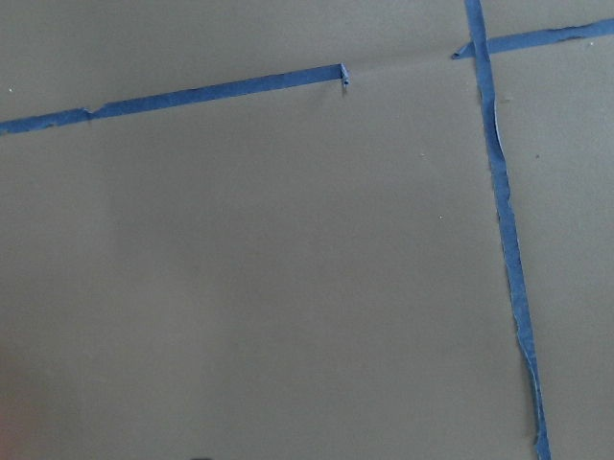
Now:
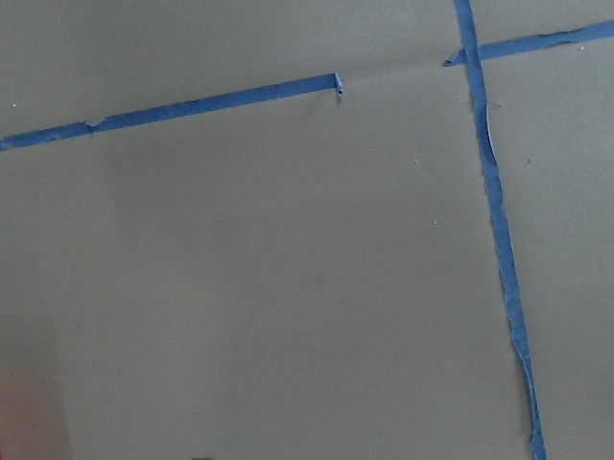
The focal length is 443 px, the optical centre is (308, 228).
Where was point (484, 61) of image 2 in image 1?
[492, 55]
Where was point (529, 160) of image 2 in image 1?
[536, 155]
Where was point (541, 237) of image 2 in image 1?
[548, 234]
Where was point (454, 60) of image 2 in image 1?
[462, 53]
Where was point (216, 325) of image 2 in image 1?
[214, 319]
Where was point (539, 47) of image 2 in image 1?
[548, 42]
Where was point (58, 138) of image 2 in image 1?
[54, 124]
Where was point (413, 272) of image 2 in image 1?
[418, 268]
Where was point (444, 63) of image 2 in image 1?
[452, 56]
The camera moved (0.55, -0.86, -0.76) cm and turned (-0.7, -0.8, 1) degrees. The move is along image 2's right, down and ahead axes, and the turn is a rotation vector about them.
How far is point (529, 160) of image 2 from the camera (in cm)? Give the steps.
Same point in image 1: (536, 155)
Lens distortion: small
Without the rotation = (536, 155) rotated by (0.7, 0.8, -1) degrees = (543, 145)
Shift in y = 145 - 160 = -15 px
Pixels from centre = 145 - 228 = -83 px
Depth = (focal length × move down - pixels from centre × move ahead) / shift = (443 × (-0.86) - (-83) × (-0.76)) / (-15) = (-380.98 - 63.08) / (-15) = -444.06 / (-15) = 29.6 cm
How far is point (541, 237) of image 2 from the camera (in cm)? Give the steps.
Same point in image 1: (548, 234)
Lens distortion: small
Without the rotation = (548, 234) rotated by (0.7, 0.8, -1) degrees = (556, 224)
Shift in x = 556 - 541 = 15 px
Pixels from centre = 556 - 308 = 248 px
Depth = (focal length × move right - pixels from centre × move ahead) / shift = (443 × 0.55 - 248 × (-0.76)) / 15 = (243.65 - (-188.48)) / 15 = 432.13 / 15 = 28.8 cm
